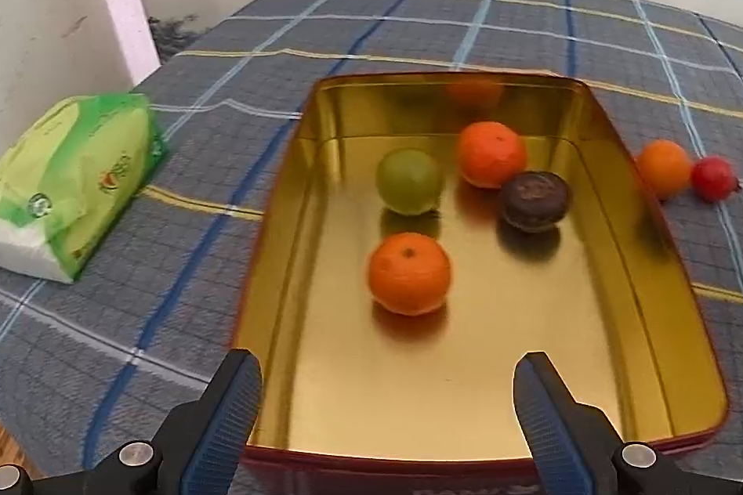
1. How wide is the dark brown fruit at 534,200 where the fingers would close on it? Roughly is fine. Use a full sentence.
The physical width of the dark brown fruit at 534,200 comes out to 4 cm.
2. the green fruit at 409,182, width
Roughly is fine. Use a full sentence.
To grasp the green fruit at 409,182, the gripper must open about 4 cm.
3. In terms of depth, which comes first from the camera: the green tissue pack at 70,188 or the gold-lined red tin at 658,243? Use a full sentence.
Comparing the green tissue pack at 70,188 with the gold-lined red tin at 658,243, the nearer to the camera is the gold-lined red tin.
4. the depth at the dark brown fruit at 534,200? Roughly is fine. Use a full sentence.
Along the camera's viewing axis, the dark brown fruit at 534,200 is 25 cm out.
